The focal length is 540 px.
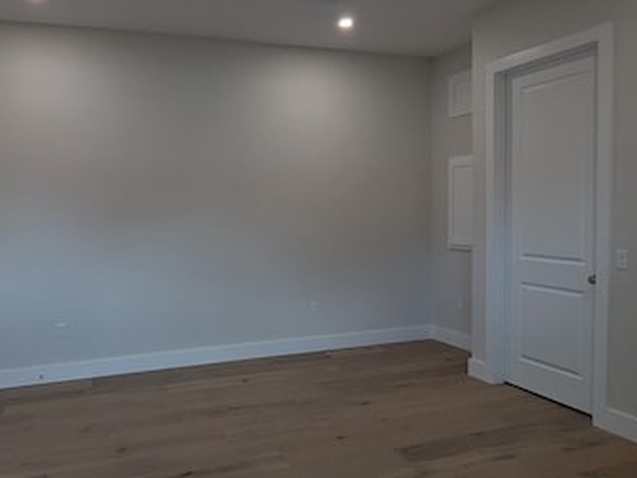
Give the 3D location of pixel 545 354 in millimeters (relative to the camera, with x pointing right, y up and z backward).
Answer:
(1564, -810, -3930)

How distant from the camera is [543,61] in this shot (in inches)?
151

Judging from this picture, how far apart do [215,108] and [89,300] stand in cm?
194

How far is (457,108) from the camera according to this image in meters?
5.20

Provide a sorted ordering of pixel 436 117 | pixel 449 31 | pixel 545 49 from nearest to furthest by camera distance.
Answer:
pixel 545 49 < pixel 449 31 < pixel 436 117

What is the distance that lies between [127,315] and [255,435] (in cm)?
176

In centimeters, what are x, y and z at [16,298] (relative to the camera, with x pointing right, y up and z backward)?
(-238, -46, -403)

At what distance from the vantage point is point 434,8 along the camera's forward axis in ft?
13.5

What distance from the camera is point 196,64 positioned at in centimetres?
455

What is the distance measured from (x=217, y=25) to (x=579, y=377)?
3.66 m

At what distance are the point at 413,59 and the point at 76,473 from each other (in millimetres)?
4616

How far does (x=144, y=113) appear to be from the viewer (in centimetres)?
440

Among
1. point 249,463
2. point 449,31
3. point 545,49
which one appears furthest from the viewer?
point 449,31

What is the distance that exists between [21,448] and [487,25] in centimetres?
428

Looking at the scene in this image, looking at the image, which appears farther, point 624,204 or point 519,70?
point 519,70

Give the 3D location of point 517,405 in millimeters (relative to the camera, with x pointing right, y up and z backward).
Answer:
(1328, -1132, -3802)

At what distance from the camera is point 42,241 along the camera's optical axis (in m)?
4.11

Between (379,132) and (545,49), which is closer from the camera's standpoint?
(545,49)

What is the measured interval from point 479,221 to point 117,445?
308 cm

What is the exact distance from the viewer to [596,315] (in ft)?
11.5

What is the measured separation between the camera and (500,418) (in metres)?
3.57

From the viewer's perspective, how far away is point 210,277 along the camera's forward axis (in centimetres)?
469

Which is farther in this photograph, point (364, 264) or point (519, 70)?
point (364, 264)
